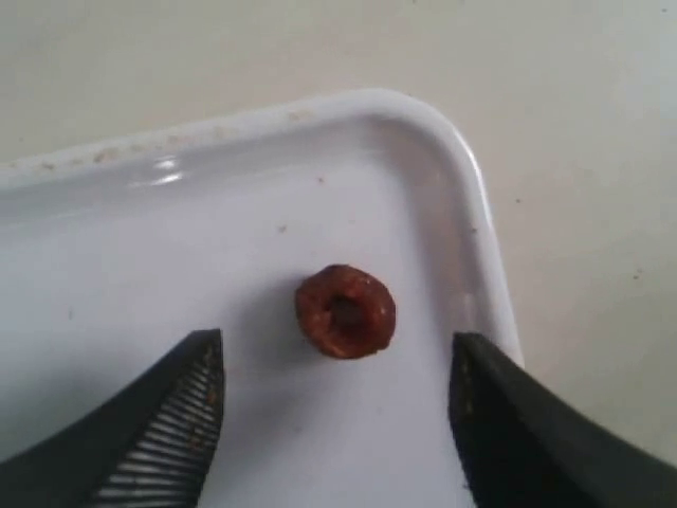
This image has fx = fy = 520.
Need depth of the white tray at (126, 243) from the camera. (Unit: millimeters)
Around 139 millimeters.
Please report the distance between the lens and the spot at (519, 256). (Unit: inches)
The camera is 5.9 inches from the spot at (519, 256).
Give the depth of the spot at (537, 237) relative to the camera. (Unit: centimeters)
Roughly 15.0 centimeters from the viewpoint.
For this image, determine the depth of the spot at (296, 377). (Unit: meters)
Roughly 0.146 meters from the viewpoint.
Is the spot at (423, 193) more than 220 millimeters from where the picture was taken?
no
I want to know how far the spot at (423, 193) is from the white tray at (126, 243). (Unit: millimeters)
That's roughly 81 millimeters.
